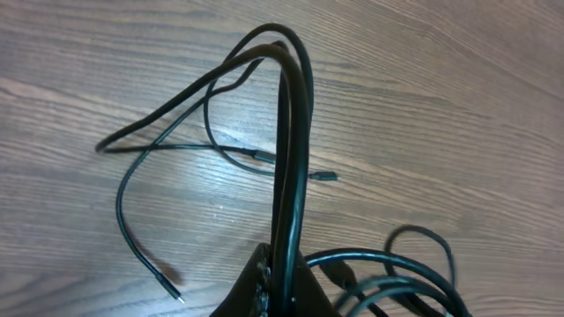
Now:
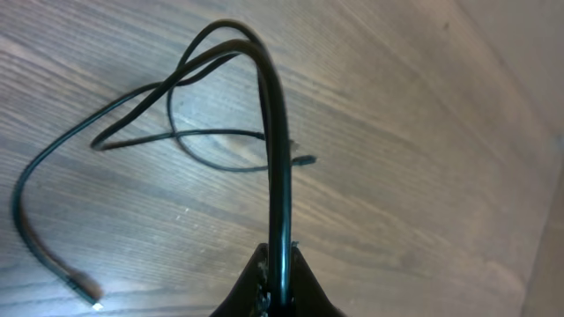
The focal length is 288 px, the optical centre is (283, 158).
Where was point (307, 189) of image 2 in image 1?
[337, 167]
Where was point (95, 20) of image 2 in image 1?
[105, 55]
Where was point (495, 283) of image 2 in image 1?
out of view
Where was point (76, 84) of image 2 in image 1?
[101, 113]
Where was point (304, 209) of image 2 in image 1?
[337, 187]
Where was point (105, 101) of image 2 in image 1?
[128, 122]
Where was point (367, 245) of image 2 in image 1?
[414, 213]
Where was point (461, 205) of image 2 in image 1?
[517, 154]
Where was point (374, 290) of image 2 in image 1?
[435, 259]
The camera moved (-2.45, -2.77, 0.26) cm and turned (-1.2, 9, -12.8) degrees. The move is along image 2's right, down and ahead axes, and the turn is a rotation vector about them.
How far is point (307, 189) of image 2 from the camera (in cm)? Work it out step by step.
Same point in image 1: (337, 167)
Lens distortion: small
With the camera's turn undone = (337, 167) rotated by (1.2, -9, 12.8) degrees = (289, 167)
Disparity in y = 167 - 189 = -22 px
Pixels from centre = 167 - 158 = 9 px
Depth = (focal length * move down - pixels from centre * move ahead) / disparity = (288 * (-2.77) - 9 * 0.26) / (-22) = (-797.76 - 2.34) / (-22) = -800.1 / (-22) = 36.4 cm
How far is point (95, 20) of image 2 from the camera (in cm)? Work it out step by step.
Same point in image 1: (105, 55)
Lens distortion: small
With the camera's turn undone = (105, 55) rotated by (1.2, -9, 12.8) degrees = (66, -11)
Disparity in y = -11 - 20 = -31 px
Pixels from centre = -11 - 158 = -169 px
Depth = (focal length * move down - pixels from centre * move ahead) / disparity = (288 * (-2.77) - (-169) * 0.26) / (-31) = (-797.76 - (-43.94)) / (-31) = -753.82 / (-31) = 24.3 cm
